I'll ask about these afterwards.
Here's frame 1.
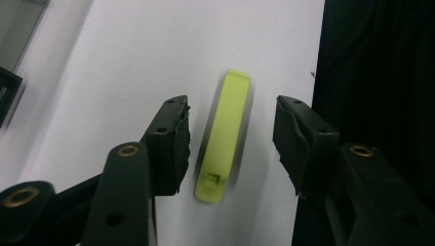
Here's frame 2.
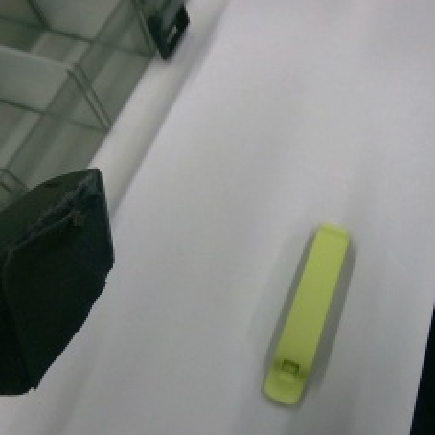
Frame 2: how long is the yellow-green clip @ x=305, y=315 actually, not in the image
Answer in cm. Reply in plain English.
Along its longest axis, the yellow-green clip @ x=305, y=315 measures 6.7 cm.
